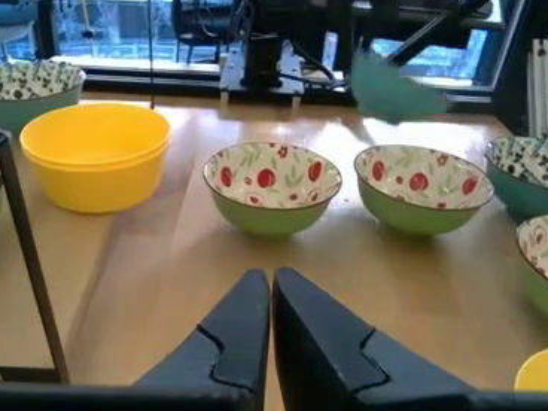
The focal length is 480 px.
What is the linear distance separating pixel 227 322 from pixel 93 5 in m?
3.246

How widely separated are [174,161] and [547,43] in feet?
1.700

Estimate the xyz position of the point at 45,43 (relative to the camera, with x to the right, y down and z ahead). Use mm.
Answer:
(-1033, -732, 2061)

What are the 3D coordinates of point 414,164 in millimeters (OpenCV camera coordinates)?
(138, -41, 502)

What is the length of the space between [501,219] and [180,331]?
0.343 metres

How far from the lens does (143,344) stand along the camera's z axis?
310 mm

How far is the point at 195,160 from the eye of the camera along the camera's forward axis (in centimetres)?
55.5

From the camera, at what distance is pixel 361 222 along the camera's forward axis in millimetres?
470

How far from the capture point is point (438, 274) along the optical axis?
414 mm

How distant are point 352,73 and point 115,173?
0.314m

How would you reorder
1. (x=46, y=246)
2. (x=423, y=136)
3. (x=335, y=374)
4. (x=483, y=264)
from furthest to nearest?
(x=423, y=136)
(x=483, y=264)
(x=46, y=246)
(x=335, y=374)

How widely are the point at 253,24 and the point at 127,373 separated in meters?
0.534

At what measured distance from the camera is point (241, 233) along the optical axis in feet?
1.426

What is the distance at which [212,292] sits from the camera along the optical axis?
0.363 metres

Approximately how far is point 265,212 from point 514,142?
0.312 metres

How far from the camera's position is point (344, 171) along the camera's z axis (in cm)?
56.2

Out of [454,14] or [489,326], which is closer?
[489,326]

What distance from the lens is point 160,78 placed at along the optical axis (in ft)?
2.452

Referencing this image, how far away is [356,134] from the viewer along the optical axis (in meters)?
0.657

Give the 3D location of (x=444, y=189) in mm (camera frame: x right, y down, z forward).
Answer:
(162, -15, 487)

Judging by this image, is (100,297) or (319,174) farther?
(319,174)

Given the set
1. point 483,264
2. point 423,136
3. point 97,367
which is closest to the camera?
point 97,367
